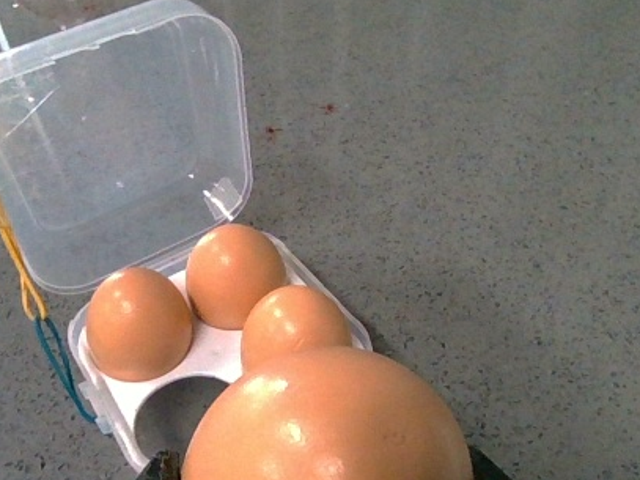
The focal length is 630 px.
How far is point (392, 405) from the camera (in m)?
0.08
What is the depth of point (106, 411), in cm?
22.8
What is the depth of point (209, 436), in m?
0.09
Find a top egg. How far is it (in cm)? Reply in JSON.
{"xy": [235, 265], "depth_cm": 24.0}
